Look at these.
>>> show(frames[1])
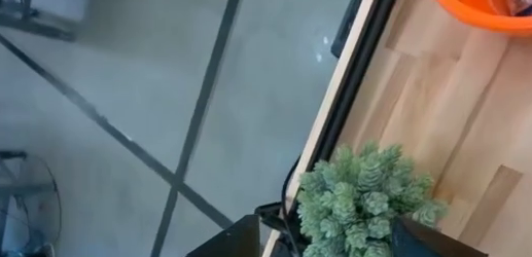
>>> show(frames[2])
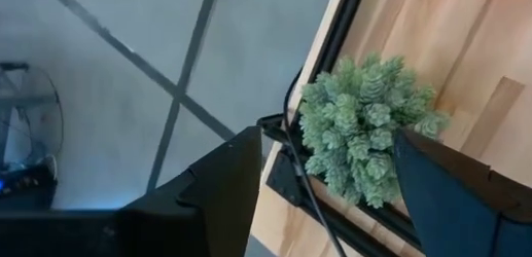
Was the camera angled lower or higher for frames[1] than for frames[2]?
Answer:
Higher.
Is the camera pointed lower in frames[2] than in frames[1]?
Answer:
Yes.
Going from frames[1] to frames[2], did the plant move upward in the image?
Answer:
Yes.
